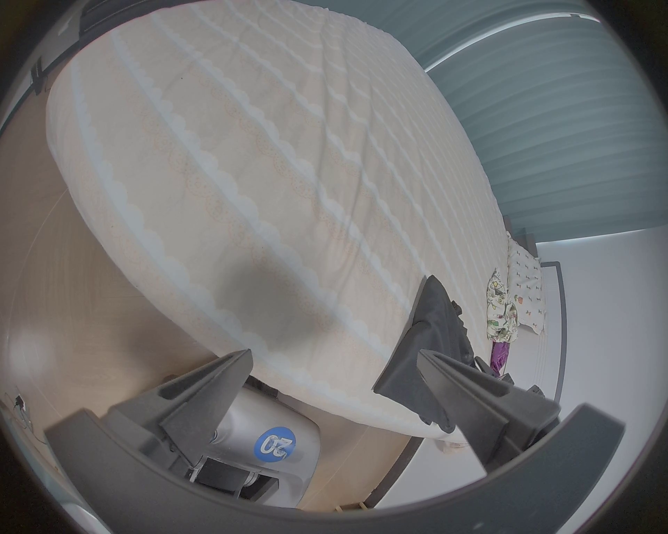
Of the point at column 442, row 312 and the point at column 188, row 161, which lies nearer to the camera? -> the point at column 188, row 161
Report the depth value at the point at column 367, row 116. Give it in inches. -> 9.5 inches
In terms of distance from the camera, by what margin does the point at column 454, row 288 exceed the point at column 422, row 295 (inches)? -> 3.8 inches
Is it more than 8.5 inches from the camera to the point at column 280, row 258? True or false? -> false
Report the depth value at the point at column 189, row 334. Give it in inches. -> 5.0 inches
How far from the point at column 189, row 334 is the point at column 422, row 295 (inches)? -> 11.6 inches
